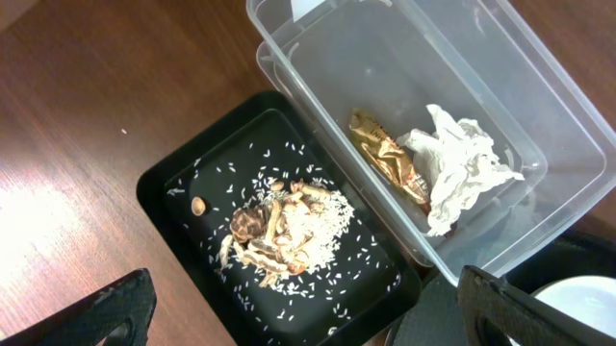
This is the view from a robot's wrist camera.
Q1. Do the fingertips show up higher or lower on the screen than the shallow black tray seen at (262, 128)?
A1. Lower.

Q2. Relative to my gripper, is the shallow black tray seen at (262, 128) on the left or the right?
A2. Left.

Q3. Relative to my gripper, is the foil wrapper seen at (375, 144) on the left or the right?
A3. Right.

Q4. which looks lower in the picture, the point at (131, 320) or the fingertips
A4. The point at (131, 320).

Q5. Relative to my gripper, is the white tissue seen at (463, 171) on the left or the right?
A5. Right.

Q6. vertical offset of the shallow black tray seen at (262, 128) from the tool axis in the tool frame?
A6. Down 4.0 centimetres.

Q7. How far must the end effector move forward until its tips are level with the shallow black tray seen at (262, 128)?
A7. 27.7 centimetres.

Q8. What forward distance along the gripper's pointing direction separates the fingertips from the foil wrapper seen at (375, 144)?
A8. 24.3 centimetres.

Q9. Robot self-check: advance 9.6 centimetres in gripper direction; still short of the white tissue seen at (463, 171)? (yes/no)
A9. Yes.

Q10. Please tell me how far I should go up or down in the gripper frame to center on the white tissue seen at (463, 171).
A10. Down 6.3 centimetres.

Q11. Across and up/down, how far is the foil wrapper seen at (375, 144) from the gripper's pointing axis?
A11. Right 7.1 centimetres, down 4.7 centimetres.

